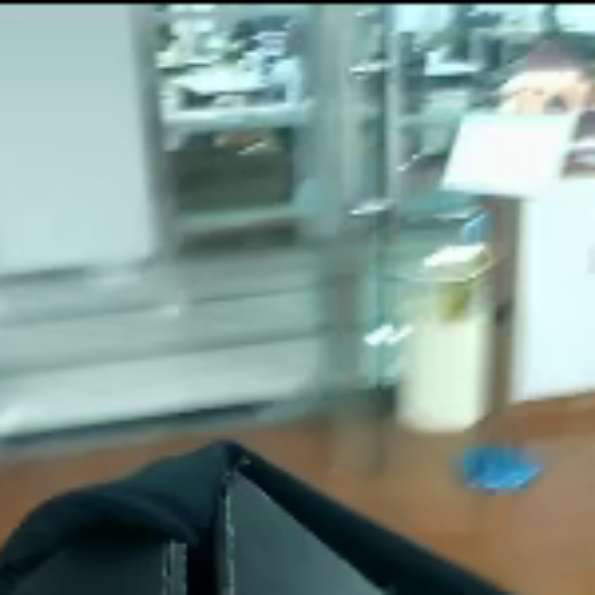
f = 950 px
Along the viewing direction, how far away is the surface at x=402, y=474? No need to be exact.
145 centimetres
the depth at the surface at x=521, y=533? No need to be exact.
129 centimetres
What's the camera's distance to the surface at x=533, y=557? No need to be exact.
124 centimetres
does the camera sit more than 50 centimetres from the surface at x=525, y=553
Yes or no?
yes
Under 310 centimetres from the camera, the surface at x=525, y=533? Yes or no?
yes
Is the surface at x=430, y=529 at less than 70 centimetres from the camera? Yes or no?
no
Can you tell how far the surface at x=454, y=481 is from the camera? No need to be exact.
143 centimetres
